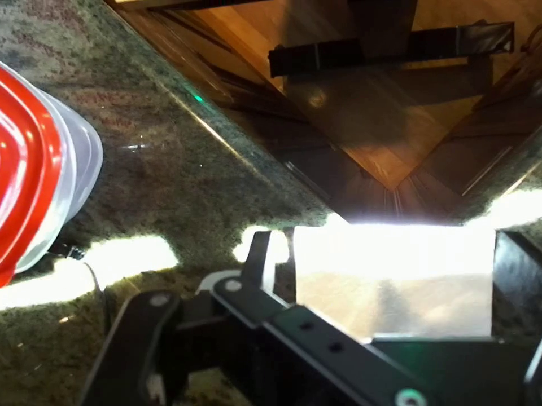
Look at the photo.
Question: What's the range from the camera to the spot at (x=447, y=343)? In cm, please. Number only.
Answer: 9.3

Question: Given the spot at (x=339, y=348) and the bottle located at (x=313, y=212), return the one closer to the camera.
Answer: No bottle in this image.

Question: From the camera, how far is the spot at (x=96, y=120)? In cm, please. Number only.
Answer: 39.3

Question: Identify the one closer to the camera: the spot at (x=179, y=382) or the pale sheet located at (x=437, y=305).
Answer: spot at (x=179, y=382)

